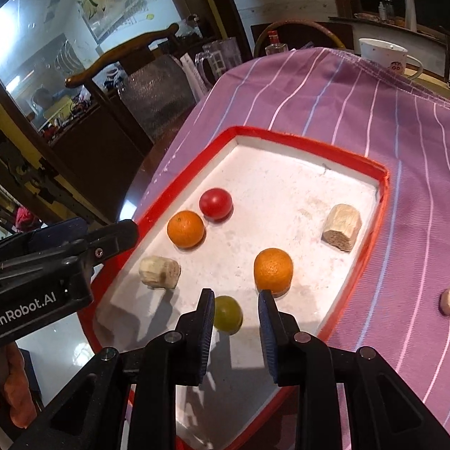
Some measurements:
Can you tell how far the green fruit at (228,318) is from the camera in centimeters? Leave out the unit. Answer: 15.3
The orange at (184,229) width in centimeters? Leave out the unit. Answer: 3.5
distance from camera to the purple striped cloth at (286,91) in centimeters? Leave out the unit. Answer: 28.1
